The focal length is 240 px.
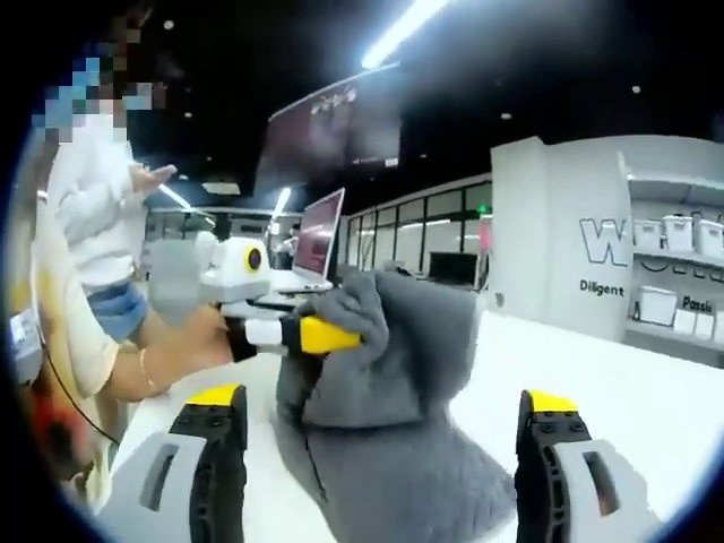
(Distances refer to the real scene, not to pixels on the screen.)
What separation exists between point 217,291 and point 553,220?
9.330 feet

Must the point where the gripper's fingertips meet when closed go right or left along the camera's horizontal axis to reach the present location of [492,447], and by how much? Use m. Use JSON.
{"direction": "right", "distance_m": 0.123}

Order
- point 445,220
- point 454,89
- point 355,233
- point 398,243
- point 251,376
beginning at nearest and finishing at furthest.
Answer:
point 251,376 < point 454,89 < point 445,220 < point 398,243 < point 355,233

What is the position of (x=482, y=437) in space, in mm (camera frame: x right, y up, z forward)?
(129, -188, 224)

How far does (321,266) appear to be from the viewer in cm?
59.7

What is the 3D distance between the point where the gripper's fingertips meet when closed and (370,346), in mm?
65

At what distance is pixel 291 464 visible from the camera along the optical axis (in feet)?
0.559

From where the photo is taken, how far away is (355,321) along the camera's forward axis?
19.1cm

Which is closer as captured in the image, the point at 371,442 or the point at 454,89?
the point at 371,442

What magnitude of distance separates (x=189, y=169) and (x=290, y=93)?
2536 mm

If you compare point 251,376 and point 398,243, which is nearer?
point 251,376

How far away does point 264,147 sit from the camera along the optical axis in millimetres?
740

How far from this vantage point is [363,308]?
0.196 m

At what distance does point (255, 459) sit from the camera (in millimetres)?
163

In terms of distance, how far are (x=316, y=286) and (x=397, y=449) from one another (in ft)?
1.410

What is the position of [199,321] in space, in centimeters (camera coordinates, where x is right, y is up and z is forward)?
(-17.9, -4.1, 19.5)

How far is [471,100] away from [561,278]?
206.3 cm

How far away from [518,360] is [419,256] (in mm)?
4250

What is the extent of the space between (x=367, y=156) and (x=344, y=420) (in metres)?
0.545

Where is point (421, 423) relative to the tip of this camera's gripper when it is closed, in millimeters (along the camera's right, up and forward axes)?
(43, -112, 117)

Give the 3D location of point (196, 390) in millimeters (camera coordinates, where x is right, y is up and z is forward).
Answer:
(-256, -156, 245)

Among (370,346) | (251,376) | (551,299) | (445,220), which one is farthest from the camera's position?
(445,220)

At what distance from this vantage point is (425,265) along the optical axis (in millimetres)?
4474

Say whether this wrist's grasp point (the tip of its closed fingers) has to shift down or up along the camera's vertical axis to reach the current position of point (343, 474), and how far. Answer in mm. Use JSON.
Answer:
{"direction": "down", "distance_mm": 119}

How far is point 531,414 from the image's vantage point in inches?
2.76

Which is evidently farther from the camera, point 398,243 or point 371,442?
point 398,243

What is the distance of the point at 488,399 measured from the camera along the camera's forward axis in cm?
31.1
